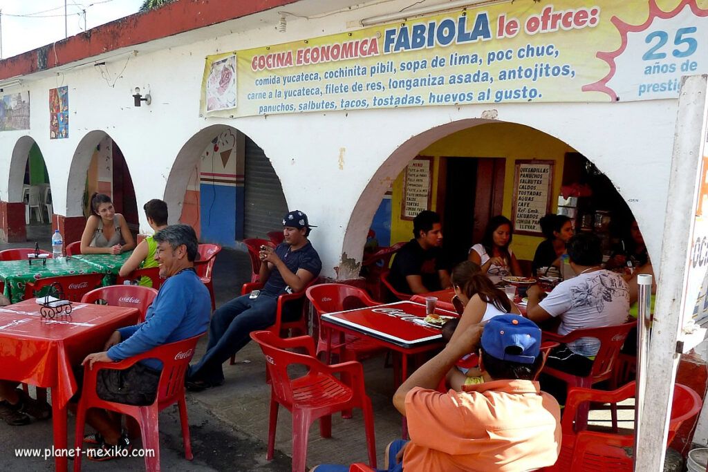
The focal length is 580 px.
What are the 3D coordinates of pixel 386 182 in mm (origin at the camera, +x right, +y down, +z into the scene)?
(288, -473, 5102)

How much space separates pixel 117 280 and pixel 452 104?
3.54m

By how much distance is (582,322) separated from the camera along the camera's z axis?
12.2 feet

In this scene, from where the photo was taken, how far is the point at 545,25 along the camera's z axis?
3707 millimetres

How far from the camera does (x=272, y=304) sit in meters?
4.93

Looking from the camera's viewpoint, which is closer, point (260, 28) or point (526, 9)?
point (526, 9)

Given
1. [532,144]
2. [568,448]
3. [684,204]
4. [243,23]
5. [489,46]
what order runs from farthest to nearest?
[532,144], [243,23], [489,46], [568,448], [684,204]

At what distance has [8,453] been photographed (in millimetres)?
3537

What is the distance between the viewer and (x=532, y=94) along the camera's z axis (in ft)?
12.4

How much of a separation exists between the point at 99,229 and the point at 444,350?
16.2 feet

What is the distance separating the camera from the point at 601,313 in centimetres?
371

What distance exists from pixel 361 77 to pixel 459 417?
363 cm

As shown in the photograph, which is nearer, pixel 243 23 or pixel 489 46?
pixel 489 46

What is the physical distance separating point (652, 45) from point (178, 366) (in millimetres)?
3237

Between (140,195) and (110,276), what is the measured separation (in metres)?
2.64

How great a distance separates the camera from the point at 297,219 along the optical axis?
5.11 m

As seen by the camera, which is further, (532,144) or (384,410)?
(532,144)

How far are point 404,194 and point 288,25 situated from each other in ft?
10.7

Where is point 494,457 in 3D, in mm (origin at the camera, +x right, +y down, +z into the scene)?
(448, 704, 1852)

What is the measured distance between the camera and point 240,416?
416 centimetres

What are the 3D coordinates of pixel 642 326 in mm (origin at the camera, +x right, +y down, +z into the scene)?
(791, 248, 1595)

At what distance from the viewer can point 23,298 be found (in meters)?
5.03

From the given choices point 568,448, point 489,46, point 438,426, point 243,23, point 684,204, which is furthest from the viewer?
point 243,23
